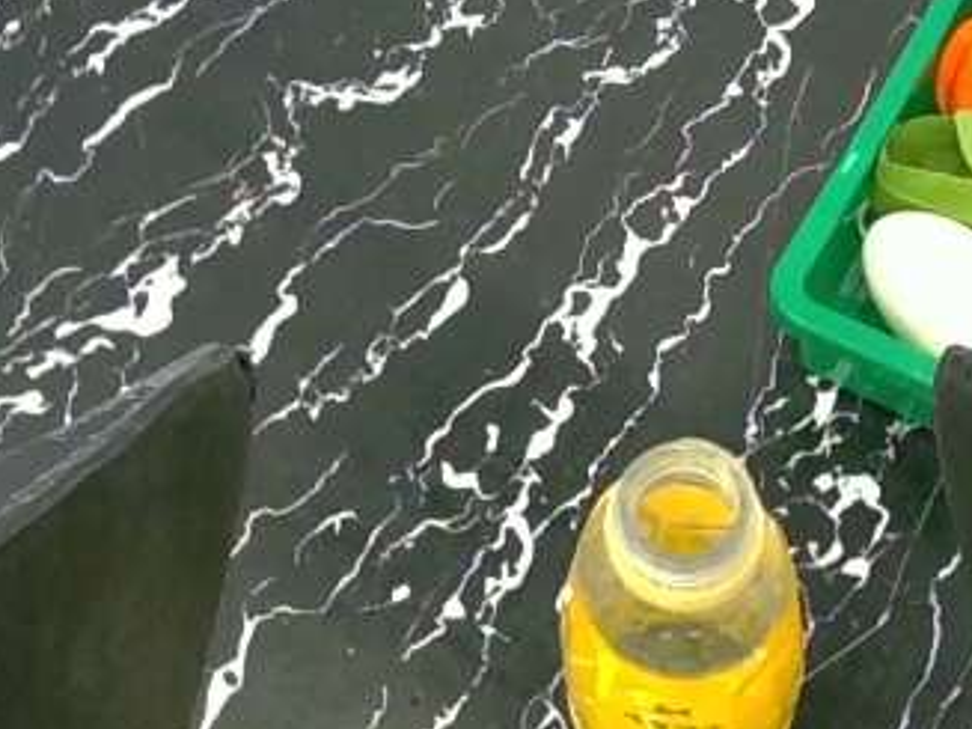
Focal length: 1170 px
With sorted(objs, key=lambda o: o.x), would the orange juice bottle @ (682, 620) appear after or before a detection at the image's centre column?
Options: after | before
Answer:
after
To slide the orange juice bottle @ (682, 620) toward the centre of the photo, which side of it should you push on, right or left?
Options: right | left
Answer:
right
